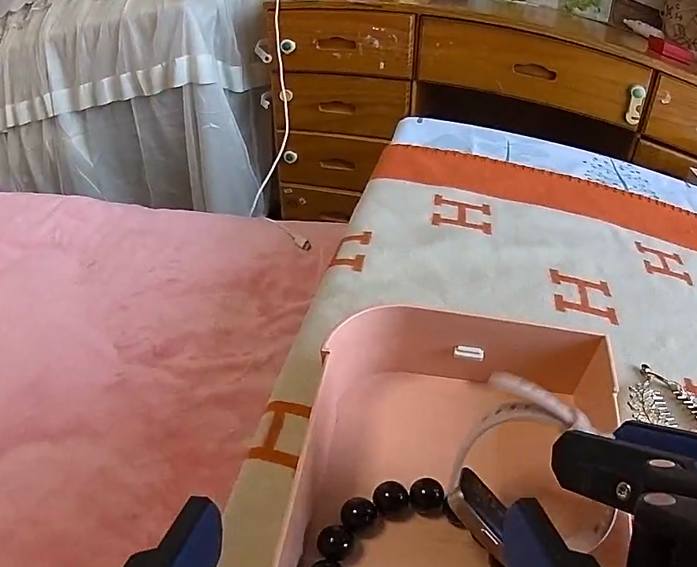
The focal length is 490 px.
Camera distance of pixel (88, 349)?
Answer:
17.5 inches.
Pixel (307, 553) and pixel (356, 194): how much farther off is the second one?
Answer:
41.3 inches.
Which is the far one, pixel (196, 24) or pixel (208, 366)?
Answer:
Pixel (196, 24).
